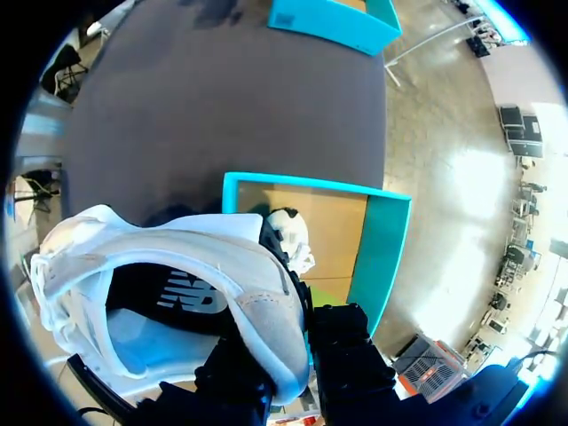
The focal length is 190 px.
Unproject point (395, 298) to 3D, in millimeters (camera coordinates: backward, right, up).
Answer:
(-1659, 1051, -855)

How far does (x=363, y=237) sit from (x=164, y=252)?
41.1 cm

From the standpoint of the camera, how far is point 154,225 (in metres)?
0.320

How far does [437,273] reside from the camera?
180.9 centimetres

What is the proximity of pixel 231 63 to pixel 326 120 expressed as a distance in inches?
10.08

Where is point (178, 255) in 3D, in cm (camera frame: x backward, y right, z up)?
(-7.2, -5.3, -1.7)

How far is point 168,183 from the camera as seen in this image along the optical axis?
1.027 ft

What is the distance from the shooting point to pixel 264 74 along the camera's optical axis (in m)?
0.311

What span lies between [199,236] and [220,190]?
284mm

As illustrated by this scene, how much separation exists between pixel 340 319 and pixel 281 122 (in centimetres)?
36.3

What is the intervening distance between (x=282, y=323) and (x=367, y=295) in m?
0.376

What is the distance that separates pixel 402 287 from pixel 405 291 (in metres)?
0.093

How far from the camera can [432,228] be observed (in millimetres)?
1602

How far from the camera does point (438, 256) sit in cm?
174.1

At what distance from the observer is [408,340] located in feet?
6.590

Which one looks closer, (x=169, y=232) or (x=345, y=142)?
(x=169, y=232)

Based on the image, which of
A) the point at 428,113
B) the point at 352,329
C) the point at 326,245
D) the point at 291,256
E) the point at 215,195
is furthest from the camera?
the point at 428,113

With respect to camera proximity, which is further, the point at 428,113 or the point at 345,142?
the point at 428,113

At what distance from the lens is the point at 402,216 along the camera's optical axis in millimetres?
300

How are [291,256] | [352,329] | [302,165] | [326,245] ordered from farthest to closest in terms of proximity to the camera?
[326,245], [302,165], [291,256], [352,329]

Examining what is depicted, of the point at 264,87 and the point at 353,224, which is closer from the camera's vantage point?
the point at 264,87

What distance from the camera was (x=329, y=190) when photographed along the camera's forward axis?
388mm

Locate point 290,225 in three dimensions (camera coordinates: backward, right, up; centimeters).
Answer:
(-32.0, -1.0, -1.3)
